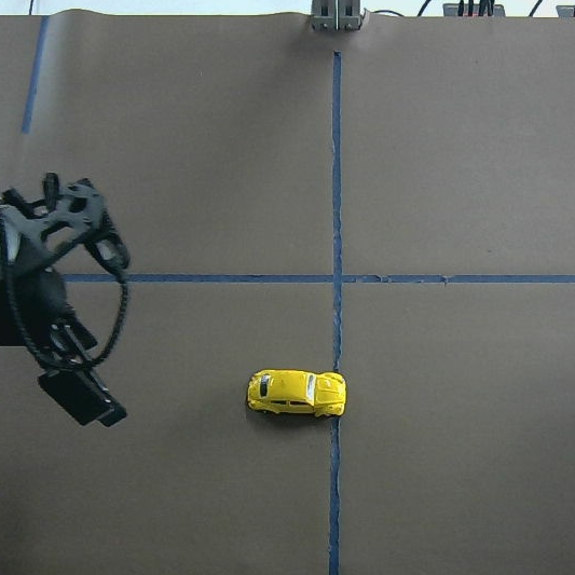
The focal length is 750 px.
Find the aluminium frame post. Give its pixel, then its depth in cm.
(334, 4), 98.9 cm
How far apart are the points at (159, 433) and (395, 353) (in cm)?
27.8
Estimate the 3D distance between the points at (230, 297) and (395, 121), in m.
0.322
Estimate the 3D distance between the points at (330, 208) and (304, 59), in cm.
23.9
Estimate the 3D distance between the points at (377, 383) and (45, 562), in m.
0.398
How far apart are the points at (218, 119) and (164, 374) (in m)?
0.355
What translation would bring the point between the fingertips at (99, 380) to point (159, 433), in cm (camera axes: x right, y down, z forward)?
1.6, 6.0, 14.5
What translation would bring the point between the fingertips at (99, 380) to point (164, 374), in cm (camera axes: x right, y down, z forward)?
1.6, -0.3, 17.1
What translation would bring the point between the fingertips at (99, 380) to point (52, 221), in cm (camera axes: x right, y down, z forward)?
1.3, -11.6, -14.0
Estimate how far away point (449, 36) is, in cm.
102.9
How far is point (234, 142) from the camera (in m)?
0.968
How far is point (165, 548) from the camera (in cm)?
78.8
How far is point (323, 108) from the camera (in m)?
0.982
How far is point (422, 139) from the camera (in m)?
0.976
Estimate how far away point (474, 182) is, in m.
0.945
